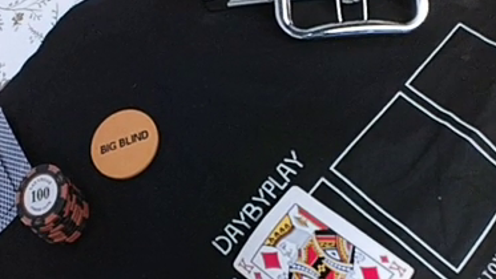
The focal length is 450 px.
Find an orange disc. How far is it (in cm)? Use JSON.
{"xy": [124, 148], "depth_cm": 28.1}
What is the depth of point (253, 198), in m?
0.265
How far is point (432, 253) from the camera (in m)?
0.244
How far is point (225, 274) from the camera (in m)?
0.255
